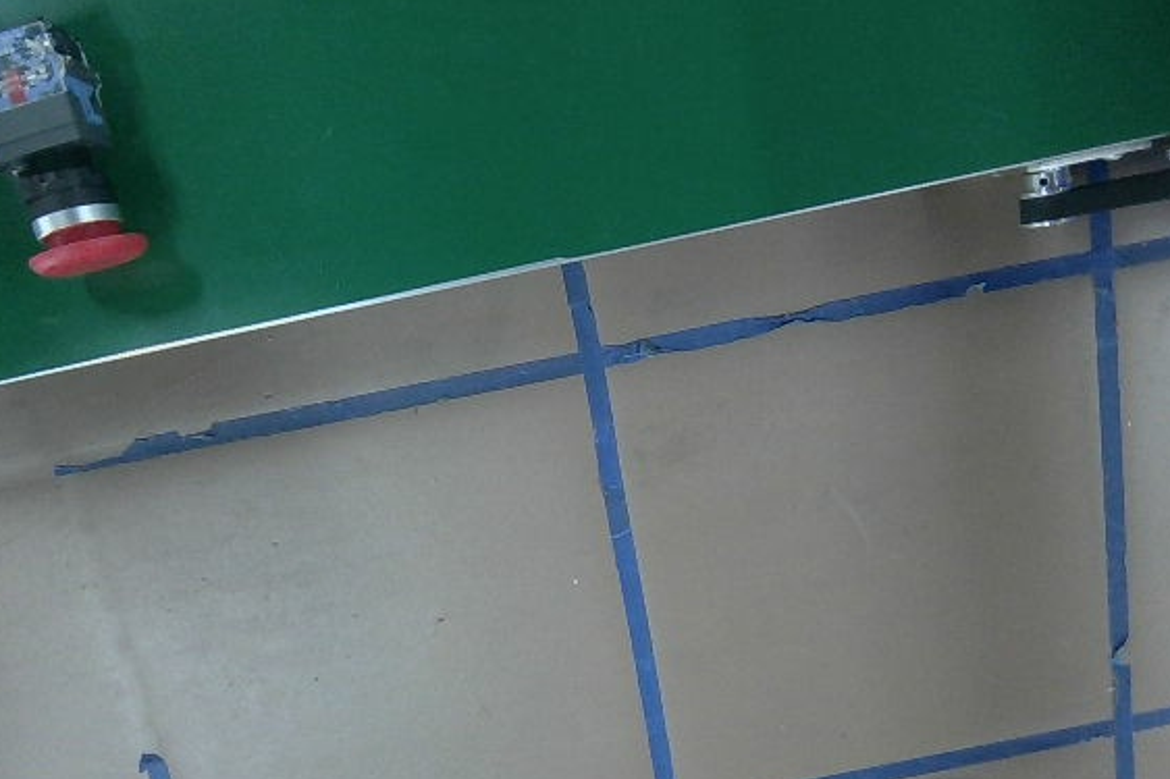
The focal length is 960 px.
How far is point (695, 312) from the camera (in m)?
0.43
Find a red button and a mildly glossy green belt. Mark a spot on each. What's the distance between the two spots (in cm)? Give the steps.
Red button: pixel (52, 160), depth ≈ 32.8 cm
Mildly glossy green belt: pixel (614, 84), depth ≈ 34.6 cm
Difference in the image plane ≈ 19.6 cm
Depth difference = 34.6 − 32.8 = 1.8 cm
Distance = √(difference in the image plane² + depth difference²) = √(19.6² + 1.8²) = 19.7 cm
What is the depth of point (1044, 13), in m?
0.35
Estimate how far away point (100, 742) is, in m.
0.47
